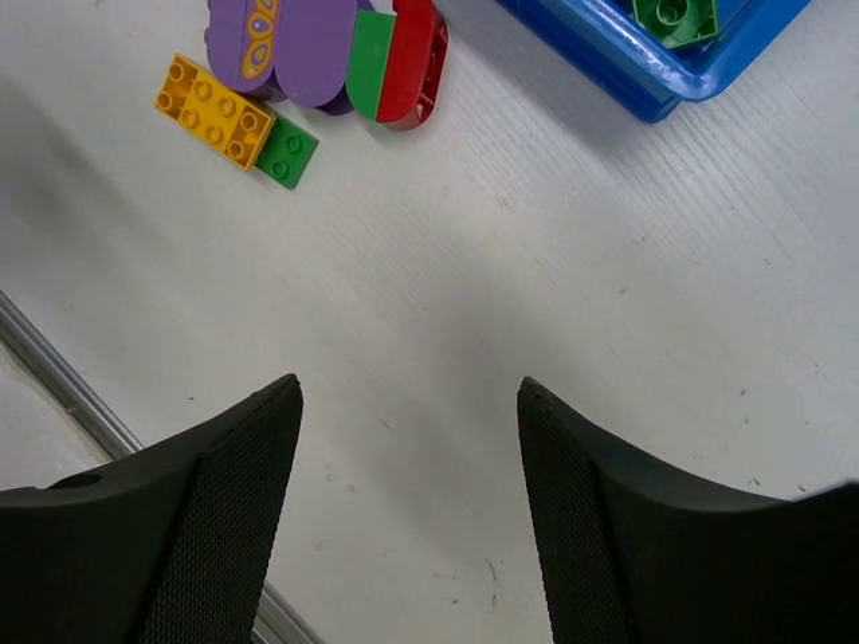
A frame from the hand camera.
(1) The small green brick at [287, 150] left or right of gripper?
Solution: Left.
(2) Using the wrist camera's axes, express the position of the long green plastic brick at [373, 27] relative to the small green brick at [287, 150] as left/right, up/down and forward/back distances.
Solution: Right: 5.1 cm, then up: 4.4 cm, then back: 4.2 cm.
(3) Where is the yellow brick at [228, 121] relative to the long green plastic brick at [373, 27] in the image, left or right?
Solution: Left.
(4) Will moving the gripper forward by 40 cm undershoot the yellow brick at [228, 121] at the fingertips?
Solution: No.
